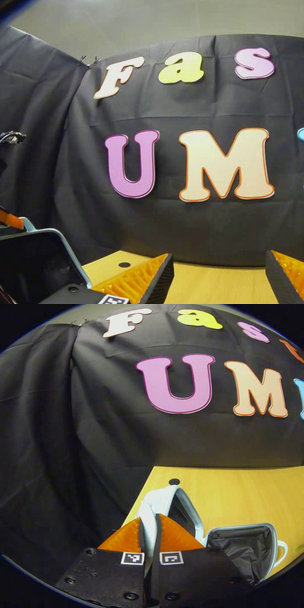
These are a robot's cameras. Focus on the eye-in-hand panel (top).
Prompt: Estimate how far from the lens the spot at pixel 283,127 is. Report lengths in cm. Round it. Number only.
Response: 58

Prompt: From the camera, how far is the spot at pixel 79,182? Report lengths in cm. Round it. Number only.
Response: 95

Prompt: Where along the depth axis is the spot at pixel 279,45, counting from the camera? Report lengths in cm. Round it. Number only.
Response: 65

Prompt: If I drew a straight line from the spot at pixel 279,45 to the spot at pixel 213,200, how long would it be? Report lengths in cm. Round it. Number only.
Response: 95

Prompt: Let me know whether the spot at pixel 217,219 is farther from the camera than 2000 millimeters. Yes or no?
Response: no

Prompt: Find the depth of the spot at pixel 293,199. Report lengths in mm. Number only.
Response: 496

